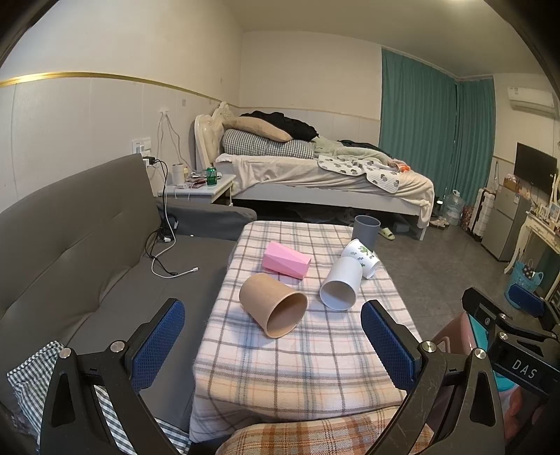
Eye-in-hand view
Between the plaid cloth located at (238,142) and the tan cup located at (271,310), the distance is 176.8 centimetres.
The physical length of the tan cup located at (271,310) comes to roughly 11.7 centimetres.
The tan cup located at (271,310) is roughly 7.4 centimetres across.
